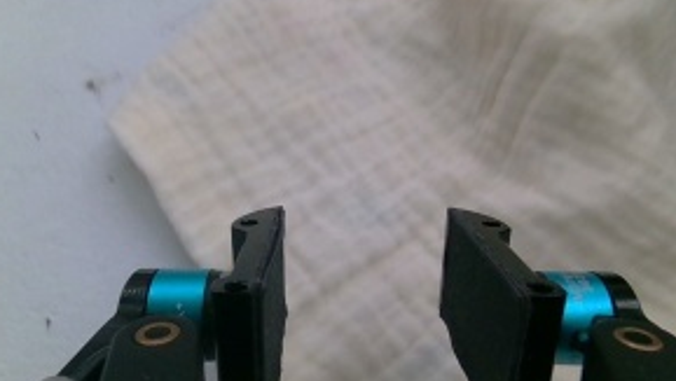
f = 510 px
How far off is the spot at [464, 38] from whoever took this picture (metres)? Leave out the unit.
0.207
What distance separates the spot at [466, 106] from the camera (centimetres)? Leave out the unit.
19.1
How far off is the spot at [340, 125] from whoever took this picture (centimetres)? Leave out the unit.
17.9
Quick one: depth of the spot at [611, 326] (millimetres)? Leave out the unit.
72
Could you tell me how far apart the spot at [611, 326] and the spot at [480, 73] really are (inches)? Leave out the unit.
5.6
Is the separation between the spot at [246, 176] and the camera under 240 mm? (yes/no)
Yes
